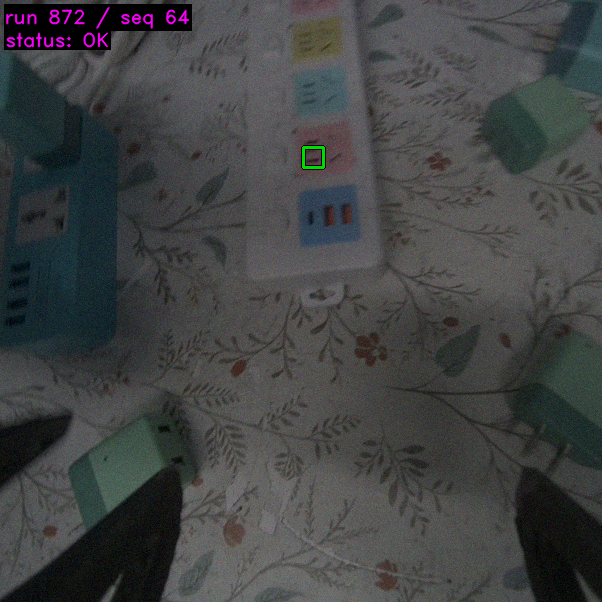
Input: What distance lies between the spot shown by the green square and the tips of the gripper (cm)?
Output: Roughly 16.9 cm.
